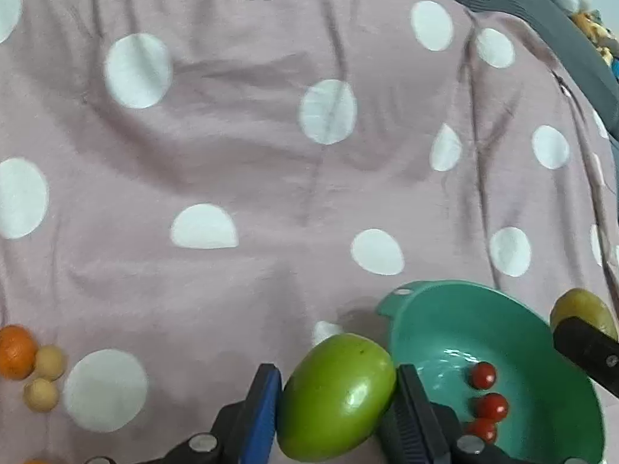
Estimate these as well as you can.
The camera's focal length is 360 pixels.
To get to the green bowl @ (x=446, y=325) in this view, which way must the green fruit @ (x=338, y=392) slide, left or right?
Answer: right
right or left: where does the green fruit @ (x=338, y=392) have to go to get to the red tomato @ (x=482, y=373)?
Answer: right
With respect to the red tomato @ (x=482, y=373), where is the green fruit @ (x=338, y=392) in depth from the camera: closer or farther?
Answer: closer
The green fruit @ (x=338, y=392) is fixed. To meet it, should the green bowl @ (x=446, y=325) go farther from the camera or closer to the camera? Reply with one of those two words.
Answer: closer
Would the green fruit @ (x=338, y=392) be too wide to fit between fingers spread 0.04 m apart? Answer yes or no.
Answer: no
